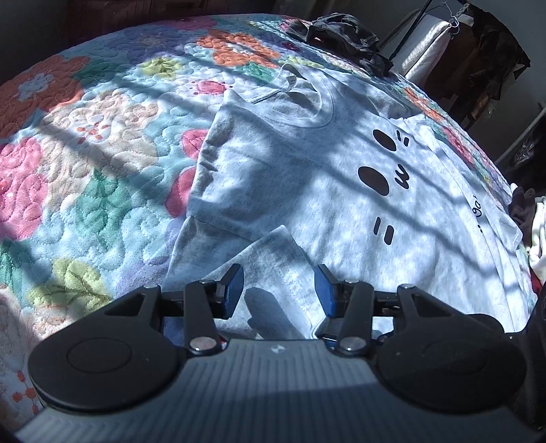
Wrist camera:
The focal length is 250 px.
Q: Need to know if point [181, 104] is further from the camera than point [272, 85]. (Y/N)
A: N
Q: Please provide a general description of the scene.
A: A black robotic gripper is positioned at the bottom of the view, in front of a pale grey shirt with dark printed marks. The shirt lies on a colourful flower-patterned quilt, crossed by bands of light and shadow. Further dark items are visible towards the top and right side of the scene.
Q: Which sits closer to the camera, the floral quilt at pixel [85, 164] or the spot at pixel [341, 34], in this frame?
A: floral quilt
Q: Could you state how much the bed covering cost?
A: The price of the bed covering cannot be determined from this photo.
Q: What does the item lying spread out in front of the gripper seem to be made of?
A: It appears to be made of soft woven or knitted fabric.
Q: How far from the camera would you say point [216, 179] is, in mm?
A: 222
